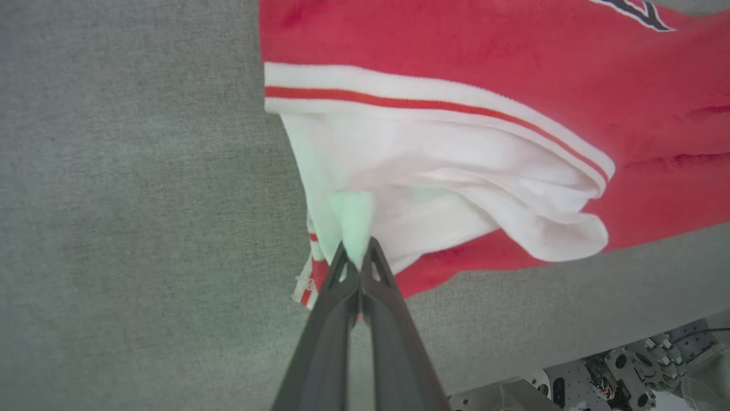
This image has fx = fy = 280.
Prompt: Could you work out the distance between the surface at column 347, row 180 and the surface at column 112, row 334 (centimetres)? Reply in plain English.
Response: Straight-line distance, the surface at column 347, row 180 to the surface at column 112, row 334: 14.0cm.

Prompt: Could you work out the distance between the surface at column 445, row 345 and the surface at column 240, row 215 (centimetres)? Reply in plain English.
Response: Straight-line distance, the surface at column 445, row 345 to the surface at column 240, row 215: 14.8cm.

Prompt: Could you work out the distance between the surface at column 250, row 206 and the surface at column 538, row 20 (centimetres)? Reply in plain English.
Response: Straight-line distance, the surface at column 250, row 206 to the surface at column 538, row 20: 17.6cm.

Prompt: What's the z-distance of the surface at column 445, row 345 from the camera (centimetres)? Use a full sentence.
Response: Looking through the camera, the surface at column 445, row 345 is about 17.8cm away.

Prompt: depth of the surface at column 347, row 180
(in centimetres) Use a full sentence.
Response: Along the camera's viewing axis, the surface at column 347, row 180 is 13.0cm out.

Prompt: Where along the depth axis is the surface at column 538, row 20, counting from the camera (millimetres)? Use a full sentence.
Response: From the lens, the surface at column 538, row 20 is about 142mm away.

